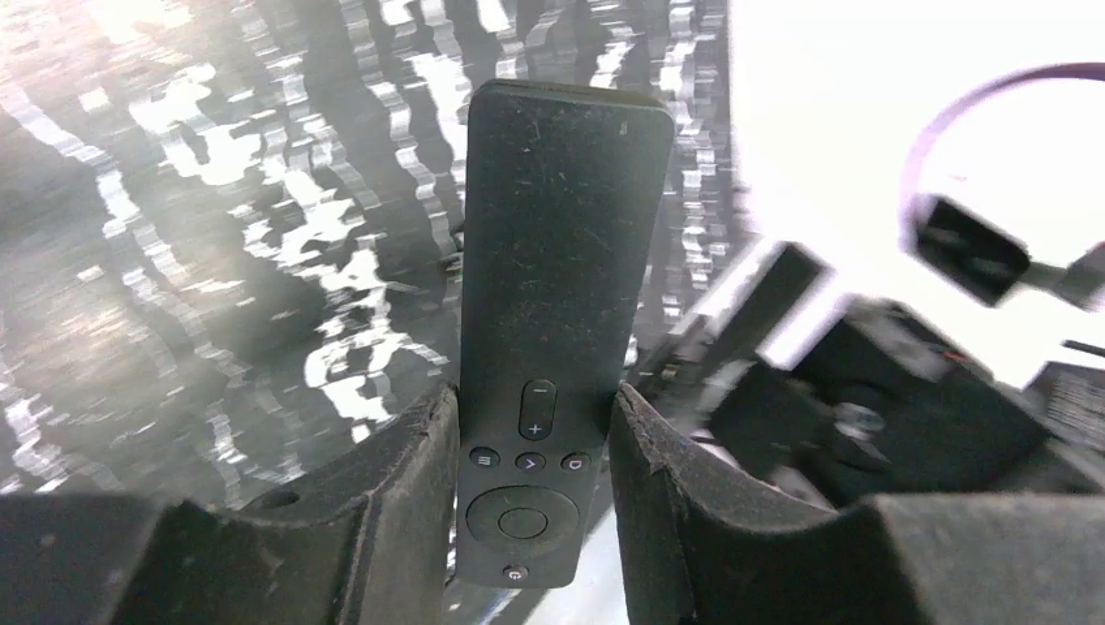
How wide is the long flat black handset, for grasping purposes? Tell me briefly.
Roughly 3.6 centimetres.
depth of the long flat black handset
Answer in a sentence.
I'd estimate 11.0 centimetres.
